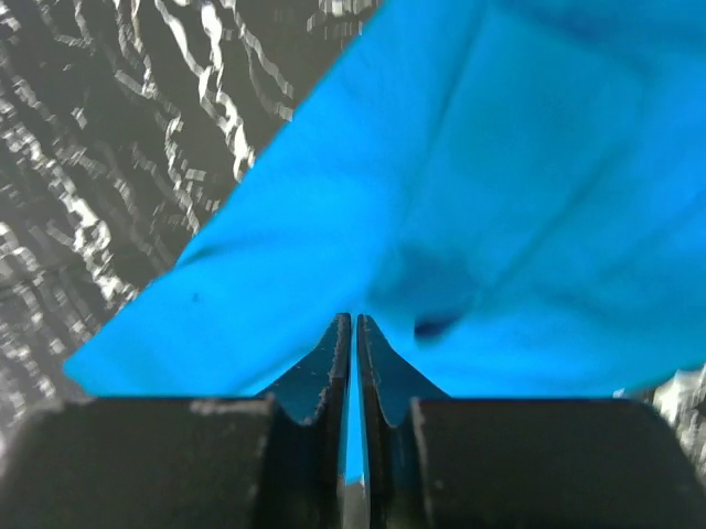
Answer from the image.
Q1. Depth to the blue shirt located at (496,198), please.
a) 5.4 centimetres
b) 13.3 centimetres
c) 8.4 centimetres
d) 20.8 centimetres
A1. d

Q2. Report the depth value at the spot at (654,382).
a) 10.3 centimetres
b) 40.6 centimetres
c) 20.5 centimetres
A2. c

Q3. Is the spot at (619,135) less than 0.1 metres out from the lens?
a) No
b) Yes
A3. a

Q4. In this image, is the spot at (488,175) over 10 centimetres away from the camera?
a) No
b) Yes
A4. b

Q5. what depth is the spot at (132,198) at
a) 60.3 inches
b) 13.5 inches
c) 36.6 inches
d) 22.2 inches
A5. b

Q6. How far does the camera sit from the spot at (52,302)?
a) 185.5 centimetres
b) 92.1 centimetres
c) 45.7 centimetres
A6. c

